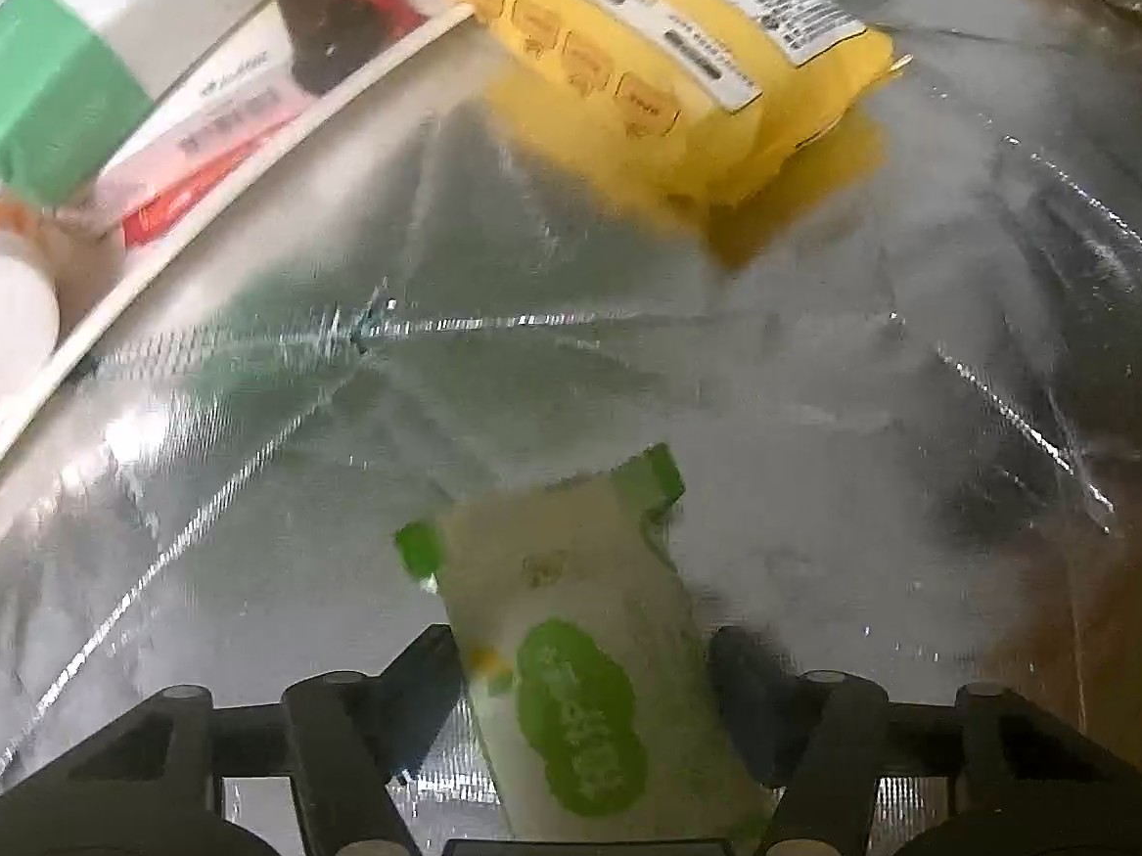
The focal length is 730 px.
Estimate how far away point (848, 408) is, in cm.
18.1
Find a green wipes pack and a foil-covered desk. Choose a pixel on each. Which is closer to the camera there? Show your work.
Green wipes pack: pixel (594, 653), depth: about 13.4 cm
Foil-covered desk: pixel (936, 410), depth: about 17.9 cm
Comparison: 13.4 < 17.9
Answer: green wipes pack
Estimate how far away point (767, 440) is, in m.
0.181
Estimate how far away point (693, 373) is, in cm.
18.8
